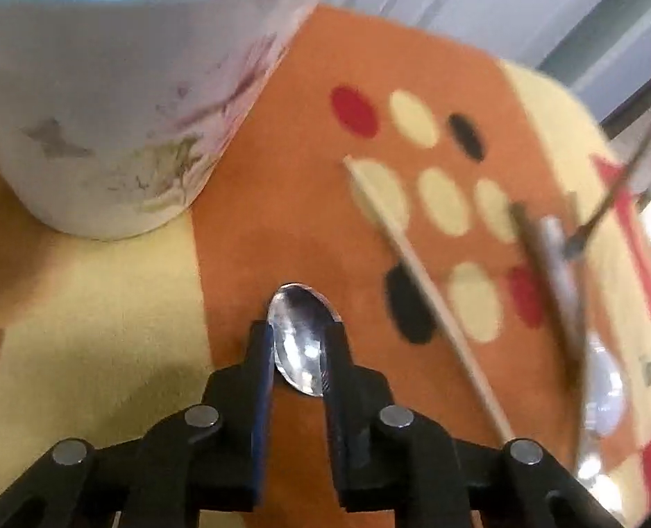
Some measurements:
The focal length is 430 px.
Which one's further back, the metal spoon at (300,337) or point (348,418)? the metal spoon at (300,337)
Which one's further back, the pale chopstick at (431,296) or the white floral cup at (105,115)? the pale chopstick
Which one's further back, point (431,280) or the brown chopstick at (543,267)? the brown chopstick at (543,267)
Which one's further back, point (565,174) or point (329,57)? point (565,174)
